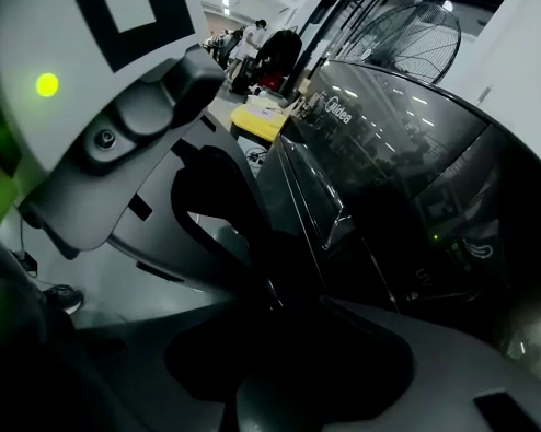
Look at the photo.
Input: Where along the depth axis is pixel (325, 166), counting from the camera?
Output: About 0.128 m.
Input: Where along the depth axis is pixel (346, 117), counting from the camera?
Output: About 0.112 m.
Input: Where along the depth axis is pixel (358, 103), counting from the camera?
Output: About 0.102 m.
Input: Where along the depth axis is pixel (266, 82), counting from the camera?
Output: About 2.404 m.
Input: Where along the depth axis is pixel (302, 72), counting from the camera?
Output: About 2.197 m.
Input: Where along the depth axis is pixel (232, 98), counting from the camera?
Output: About 2.630 m.
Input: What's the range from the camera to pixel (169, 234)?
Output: About 0.066 m.
